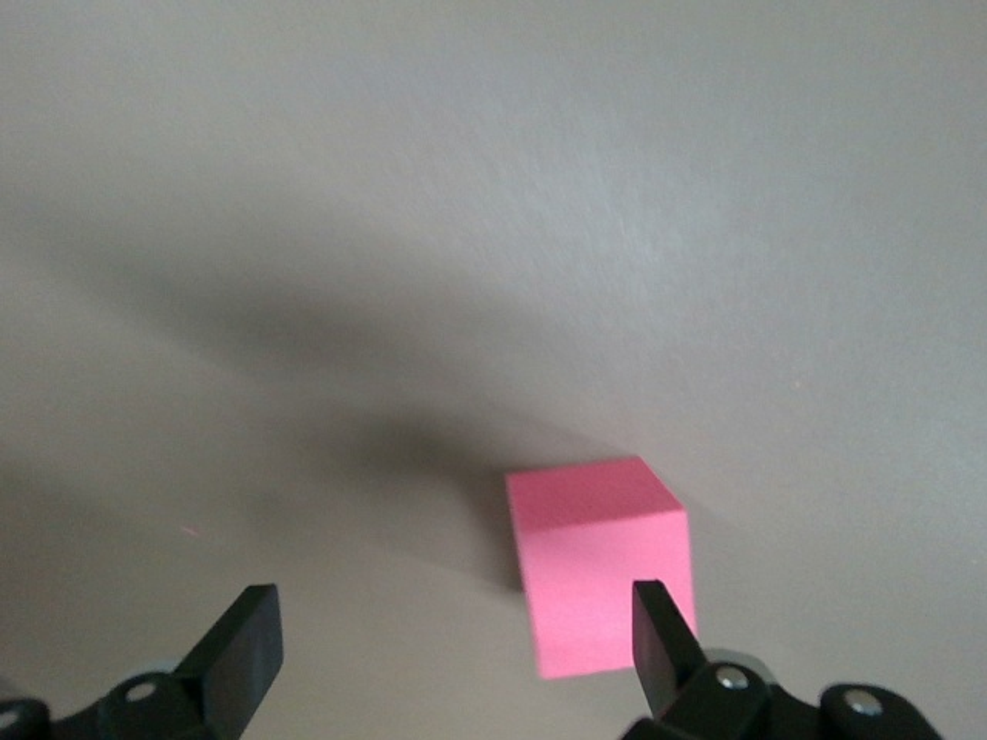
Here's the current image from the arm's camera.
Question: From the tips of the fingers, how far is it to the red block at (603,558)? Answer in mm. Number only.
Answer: 67

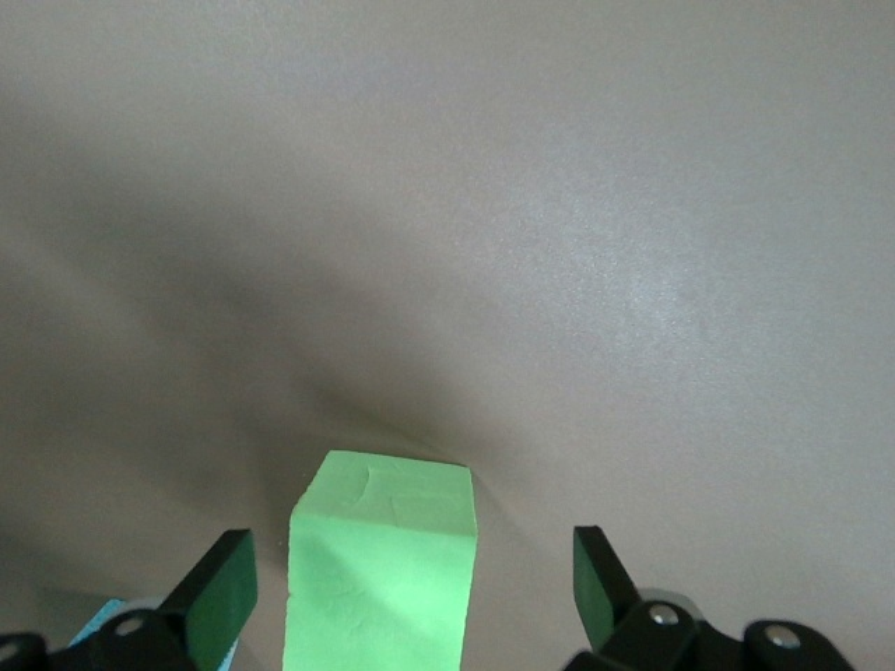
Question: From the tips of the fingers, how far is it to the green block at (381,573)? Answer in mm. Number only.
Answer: 20

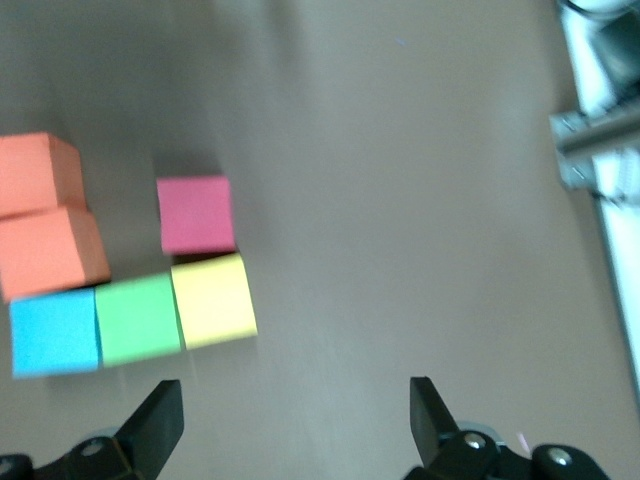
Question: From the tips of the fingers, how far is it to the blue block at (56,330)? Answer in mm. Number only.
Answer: 240

